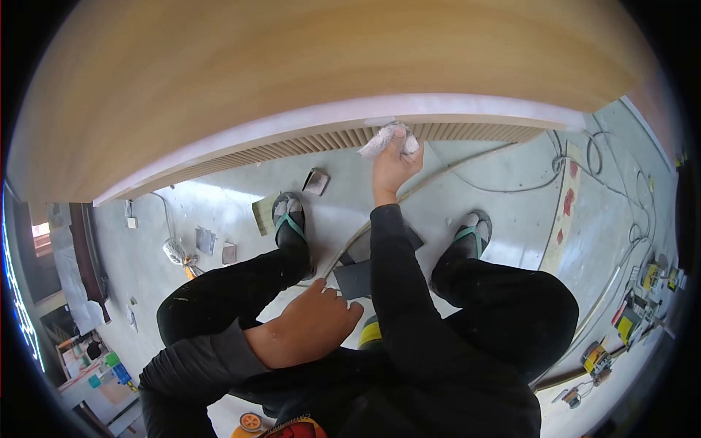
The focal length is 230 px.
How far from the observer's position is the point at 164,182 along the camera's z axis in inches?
28.75

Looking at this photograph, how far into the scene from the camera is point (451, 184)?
0.585 m

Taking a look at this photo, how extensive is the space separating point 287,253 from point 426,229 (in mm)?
396

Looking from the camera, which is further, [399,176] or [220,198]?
[220,198]

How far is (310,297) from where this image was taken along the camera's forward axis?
274 mm

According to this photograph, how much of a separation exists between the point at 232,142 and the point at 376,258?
0.348 metres

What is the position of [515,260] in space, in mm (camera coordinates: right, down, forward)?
(541, 140, 576)

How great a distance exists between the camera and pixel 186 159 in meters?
0.400

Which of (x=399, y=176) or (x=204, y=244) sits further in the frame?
(x=204, y=244)

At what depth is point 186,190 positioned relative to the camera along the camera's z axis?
0.734 m

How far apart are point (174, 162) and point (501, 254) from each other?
0.943 metres

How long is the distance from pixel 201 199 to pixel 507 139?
41.70 inches

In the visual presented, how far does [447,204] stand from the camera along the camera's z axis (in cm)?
59.8

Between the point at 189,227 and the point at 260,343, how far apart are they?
0.790m

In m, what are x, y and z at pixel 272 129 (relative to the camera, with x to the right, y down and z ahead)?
(-0.131, -0.151, 0.350)

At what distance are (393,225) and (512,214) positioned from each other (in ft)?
1.499

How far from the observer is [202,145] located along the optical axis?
37.4cm

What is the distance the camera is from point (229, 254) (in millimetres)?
714

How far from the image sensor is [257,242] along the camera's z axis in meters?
0.711

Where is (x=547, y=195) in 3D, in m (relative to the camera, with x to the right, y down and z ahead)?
(0.651, -0.072, 0.522)
